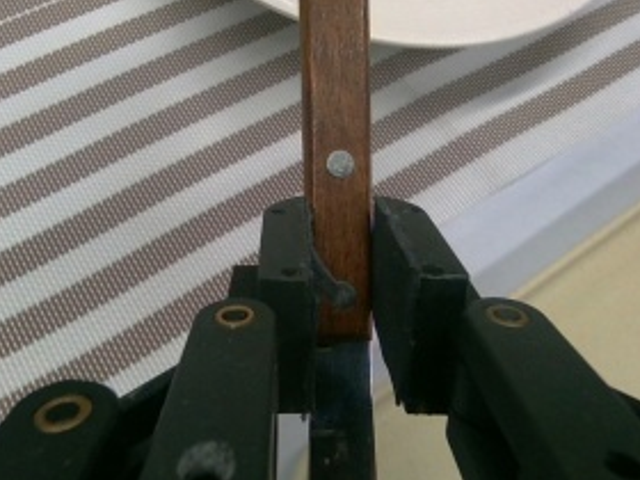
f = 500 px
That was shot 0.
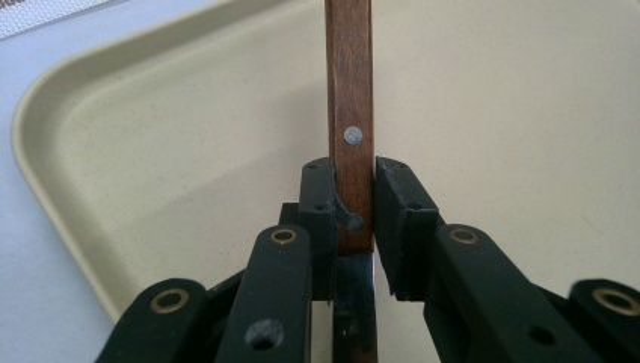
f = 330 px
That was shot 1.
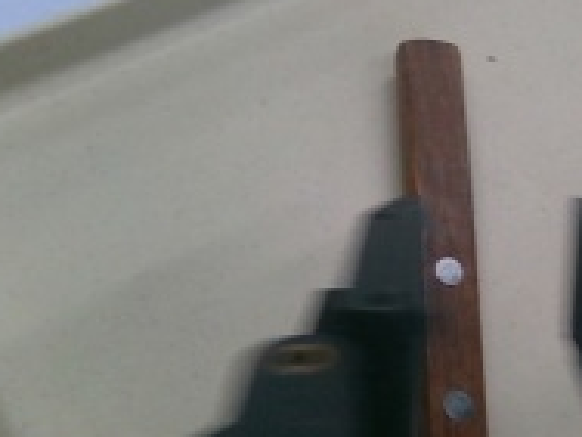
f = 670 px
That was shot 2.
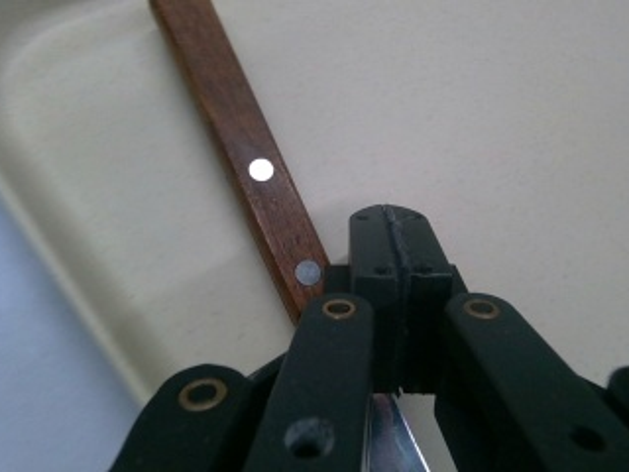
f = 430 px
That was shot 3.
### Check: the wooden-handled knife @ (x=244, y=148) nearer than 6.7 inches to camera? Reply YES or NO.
YES

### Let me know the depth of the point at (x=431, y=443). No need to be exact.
about 4 inches

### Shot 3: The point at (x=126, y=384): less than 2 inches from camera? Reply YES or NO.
NO

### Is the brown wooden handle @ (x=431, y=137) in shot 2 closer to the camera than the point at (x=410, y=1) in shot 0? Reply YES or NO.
YES

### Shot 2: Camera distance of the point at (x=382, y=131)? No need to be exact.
about 6 inches

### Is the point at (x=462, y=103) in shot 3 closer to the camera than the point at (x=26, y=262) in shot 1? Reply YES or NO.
NO

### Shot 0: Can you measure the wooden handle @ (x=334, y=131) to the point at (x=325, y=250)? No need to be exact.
about 1 inch

